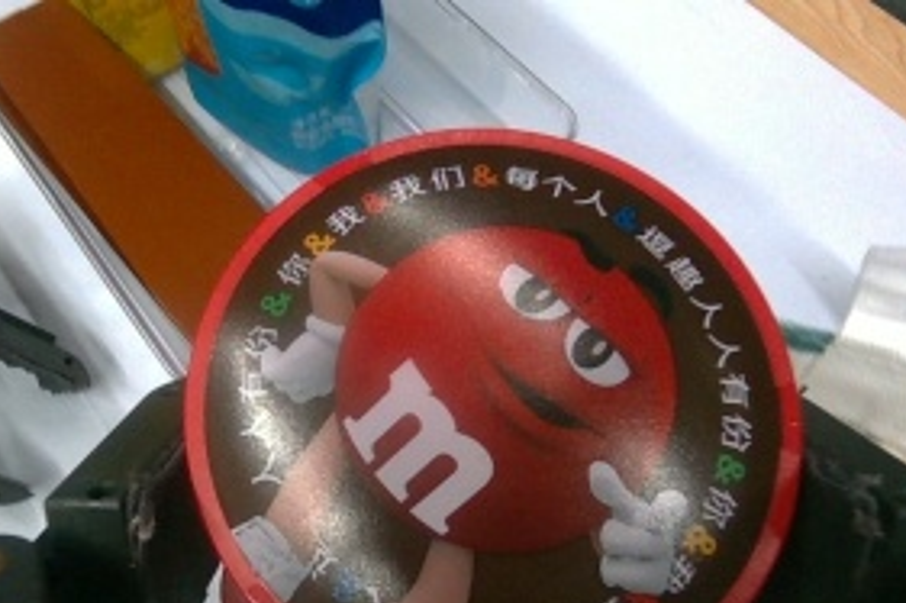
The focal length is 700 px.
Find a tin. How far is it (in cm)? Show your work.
Position in the image: (488, 427)
Endpoints: (188, 427), (797, 427)
Apparent size = 797 - 188 = 609 px
Real size: about 6.6 cm
Distance = focal length * real size / apparent size = 700 * 6.6 / 609 = 7.6 cm
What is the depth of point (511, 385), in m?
0.079
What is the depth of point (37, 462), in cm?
27.0
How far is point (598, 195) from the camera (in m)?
0.083
